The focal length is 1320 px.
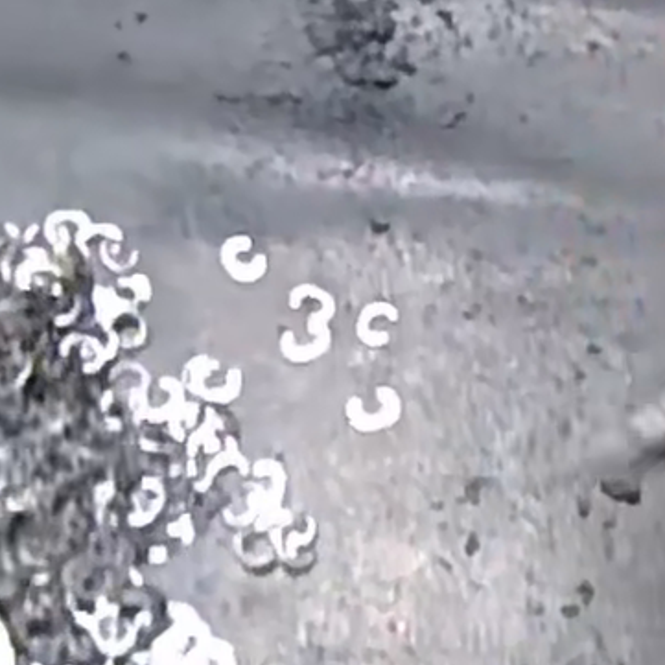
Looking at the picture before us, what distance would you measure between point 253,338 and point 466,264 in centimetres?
4.1

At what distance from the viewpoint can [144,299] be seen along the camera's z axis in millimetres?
238

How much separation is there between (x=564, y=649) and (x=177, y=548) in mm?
63

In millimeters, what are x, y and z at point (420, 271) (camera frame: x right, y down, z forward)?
(16, -11, 237)

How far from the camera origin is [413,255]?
0.783 ft

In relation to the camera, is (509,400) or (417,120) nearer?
(509,400)

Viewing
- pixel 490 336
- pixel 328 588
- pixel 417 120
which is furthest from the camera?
pixel 417 120

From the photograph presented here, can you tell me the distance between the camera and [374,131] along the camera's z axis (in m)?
0.25

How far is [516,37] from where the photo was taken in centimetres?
26.5

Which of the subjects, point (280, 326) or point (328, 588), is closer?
point (328, 588)

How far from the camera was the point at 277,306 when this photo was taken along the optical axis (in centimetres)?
23.6

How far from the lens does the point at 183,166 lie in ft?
0.82

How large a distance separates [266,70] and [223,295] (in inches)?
2.07

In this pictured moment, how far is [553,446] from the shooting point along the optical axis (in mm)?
219

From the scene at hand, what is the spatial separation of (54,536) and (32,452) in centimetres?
1.5

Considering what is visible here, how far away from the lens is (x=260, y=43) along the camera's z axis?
26.8 centimetres

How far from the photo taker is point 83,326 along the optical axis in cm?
23.1

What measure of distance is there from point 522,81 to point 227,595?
4.64 inches

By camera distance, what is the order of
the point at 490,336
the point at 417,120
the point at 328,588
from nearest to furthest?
1. the point at 328,588
2. the point at 490,336
3. the point at 417,120

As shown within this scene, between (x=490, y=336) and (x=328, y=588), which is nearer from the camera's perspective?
(x=328, y=588)

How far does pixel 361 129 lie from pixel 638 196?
5.4 cm

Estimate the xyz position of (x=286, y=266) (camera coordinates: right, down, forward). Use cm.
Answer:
(-0.8, -1.2, 23.9)

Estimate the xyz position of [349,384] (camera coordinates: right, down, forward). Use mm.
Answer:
(3, 9, 227)
